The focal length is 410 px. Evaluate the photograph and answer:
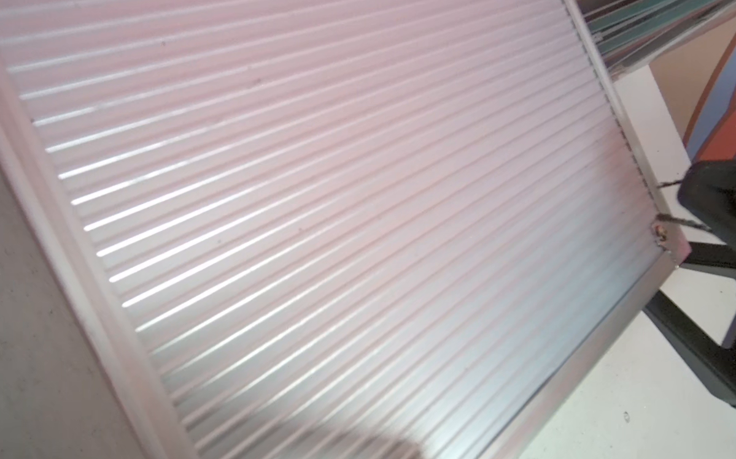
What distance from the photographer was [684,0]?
0.275 meters

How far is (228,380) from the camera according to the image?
7.2 centimetres

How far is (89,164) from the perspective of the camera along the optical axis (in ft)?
0.223

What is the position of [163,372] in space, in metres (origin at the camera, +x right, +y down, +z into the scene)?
(-0.036, 0.024, 0.066)

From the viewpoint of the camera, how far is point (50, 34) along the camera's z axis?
0.228ft

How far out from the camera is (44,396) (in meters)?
0.101

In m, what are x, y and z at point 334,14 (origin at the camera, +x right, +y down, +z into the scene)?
(-0.010, -0.051, 0.110)

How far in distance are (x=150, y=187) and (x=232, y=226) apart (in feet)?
0.055

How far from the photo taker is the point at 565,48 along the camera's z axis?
0.559ft

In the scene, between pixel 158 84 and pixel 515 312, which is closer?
pixel 158 84

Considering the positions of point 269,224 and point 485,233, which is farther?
point 485,233

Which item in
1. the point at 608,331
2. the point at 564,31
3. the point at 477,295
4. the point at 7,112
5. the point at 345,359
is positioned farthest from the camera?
the point at 564,31

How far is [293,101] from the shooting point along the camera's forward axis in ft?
0.315

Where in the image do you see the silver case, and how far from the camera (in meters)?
(313, 198), 0.093 meters

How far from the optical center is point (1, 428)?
0.094 metres

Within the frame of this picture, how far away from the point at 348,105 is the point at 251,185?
3.4 cm

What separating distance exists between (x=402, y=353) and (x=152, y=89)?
0.246 ft

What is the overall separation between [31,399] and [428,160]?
0.128m
